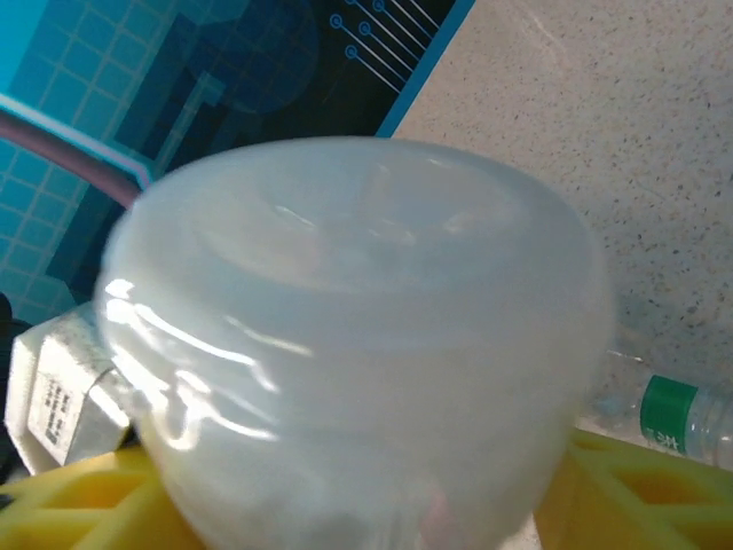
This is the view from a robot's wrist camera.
From the camera's point of view, is the spot at pixel (688, 447) more than 100 mm away? True or false?
true
From the camera's point of view, is the spot at pixel (605, 94) more than 500 mm away? True or false?
false
From the camera's point of view, is the spot at pixel (97, 362) more than 40 mm away? True or false?
true
From the camera's point of view, is the spot at pixel (711, 350) more than 600 mm away? True or false?
false
From the camera's point of view, is the spot at pixel (156, 448) more than 40 mm away? True or false?
true
From the camera's point of view, is the spot at pixel (647, 424) more than 300 mm away? True or false?
false
Distance of the spot at pixel (39, 308) from the lens? [mm] Number only.
594
how far is it the spot at pixel (647, 424) to the spot at pixel (688, 447)
[mm] Number only.
17
